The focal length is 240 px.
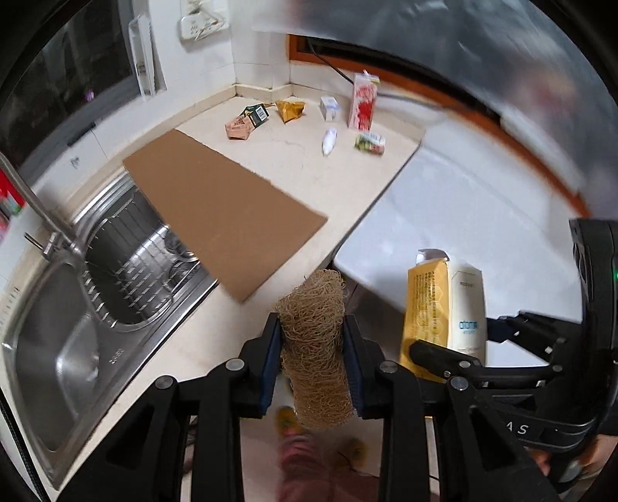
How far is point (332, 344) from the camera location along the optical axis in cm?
11.1

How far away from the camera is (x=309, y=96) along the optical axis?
558mm

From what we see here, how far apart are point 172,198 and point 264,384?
38.3cm

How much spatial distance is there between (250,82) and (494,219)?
728 millimetres

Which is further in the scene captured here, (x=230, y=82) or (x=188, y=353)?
(x=230, y=82)

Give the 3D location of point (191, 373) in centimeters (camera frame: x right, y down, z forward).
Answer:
(-13.3, 12.7, 22.8)

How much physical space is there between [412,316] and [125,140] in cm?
68.8

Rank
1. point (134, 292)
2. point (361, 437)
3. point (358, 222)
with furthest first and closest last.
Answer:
1. point (361, 437)
2. point (134, 292)
3. point (358, 222)

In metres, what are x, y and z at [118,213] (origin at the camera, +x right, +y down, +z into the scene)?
(-0.401, -0.104, 0.378)

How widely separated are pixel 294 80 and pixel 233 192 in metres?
0.457

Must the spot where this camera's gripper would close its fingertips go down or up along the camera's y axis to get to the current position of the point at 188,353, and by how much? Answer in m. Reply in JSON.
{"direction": "down", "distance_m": 0.070}

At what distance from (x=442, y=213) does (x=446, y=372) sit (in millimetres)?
333

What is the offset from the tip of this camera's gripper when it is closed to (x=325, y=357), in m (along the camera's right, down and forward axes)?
(0.009, 0.011, -0.020)

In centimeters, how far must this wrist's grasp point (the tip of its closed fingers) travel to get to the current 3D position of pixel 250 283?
16.3

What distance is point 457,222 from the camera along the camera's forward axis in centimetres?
35.4

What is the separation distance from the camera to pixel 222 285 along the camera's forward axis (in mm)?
274

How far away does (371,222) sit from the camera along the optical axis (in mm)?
342

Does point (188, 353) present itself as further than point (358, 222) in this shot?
No

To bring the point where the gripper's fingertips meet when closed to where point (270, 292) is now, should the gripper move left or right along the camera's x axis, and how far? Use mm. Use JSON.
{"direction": "left", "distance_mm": 45}

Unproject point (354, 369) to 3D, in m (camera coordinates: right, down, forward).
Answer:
(0.017, 0.040, 0.081)

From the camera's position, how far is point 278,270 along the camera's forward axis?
29.5cm

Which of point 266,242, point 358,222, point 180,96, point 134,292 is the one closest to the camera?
point 266,242

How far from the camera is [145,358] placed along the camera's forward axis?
0.751ft

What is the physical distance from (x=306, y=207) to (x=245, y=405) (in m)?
0.305

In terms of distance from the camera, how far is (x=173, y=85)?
419mm

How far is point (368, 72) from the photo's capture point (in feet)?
1.324
